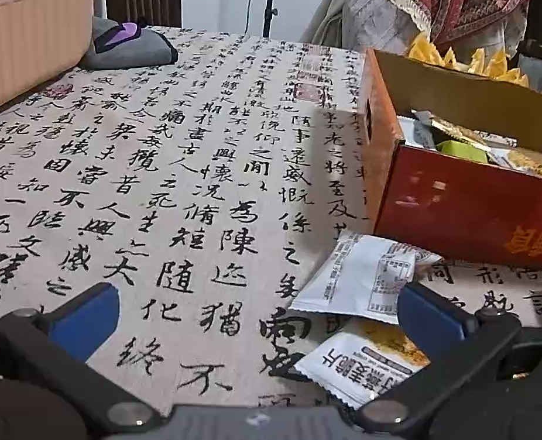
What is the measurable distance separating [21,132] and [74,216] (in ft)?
0.448

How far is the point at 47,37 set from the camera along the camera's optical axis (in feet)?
1.202

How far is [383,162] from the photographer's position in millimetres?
251

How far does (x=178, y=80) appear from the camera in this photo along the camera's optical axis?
45.7 centimetres

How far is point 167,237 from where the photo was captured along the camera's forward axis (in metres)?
0.245

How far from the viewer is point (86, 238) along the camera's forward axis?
23.5 cm

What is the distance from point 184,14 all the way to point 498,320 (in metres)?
1.432

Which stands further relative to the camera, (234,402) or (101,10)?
(101,10)

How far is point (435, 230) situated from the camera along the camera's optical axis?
248 mm

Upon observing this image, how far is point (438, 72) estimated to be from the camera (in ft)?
1.308

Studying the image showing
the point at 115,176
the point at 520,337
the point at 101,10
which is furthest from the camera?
the point at 101,10

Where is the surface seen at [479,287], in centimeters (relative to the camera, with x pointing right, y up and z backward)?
(12.5, -4.3, -24.1)

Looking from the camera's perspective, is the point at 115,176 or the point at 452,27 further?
the point at 452,27

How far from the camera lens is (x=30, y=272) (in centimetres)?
20.4

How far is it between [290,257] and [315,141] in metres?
0.153

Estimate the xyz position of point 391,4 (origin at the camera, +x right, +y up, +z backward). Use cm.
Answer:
(31.9, 55.5, -101.3)

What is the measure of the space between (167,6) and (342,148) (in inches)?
34.24

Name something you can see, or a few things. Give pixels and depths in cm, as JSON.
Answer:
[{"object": "white packet", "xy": [359, 276], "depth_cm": 20.6}]
